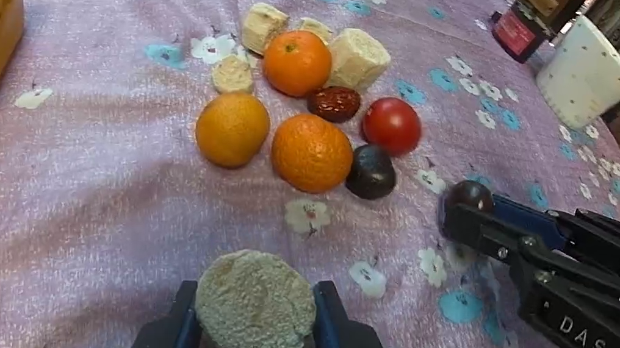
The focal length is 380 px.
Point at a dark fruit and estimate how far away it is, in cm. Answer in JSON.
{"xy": [371, 172], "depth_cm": 16.5}
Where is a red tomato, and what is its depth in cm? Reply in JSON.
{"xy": [390, 127], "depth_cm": 17.7}
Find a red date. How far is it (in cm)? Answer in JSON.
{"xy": [332, 104], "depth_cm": 18.4}
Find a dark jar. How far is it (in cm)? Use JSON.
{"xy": [517, 31], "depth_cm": 31.2}
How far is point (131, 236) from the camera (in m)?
0.138
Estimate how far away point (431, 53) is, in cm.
26.7
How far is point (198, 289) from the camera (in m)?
0.106
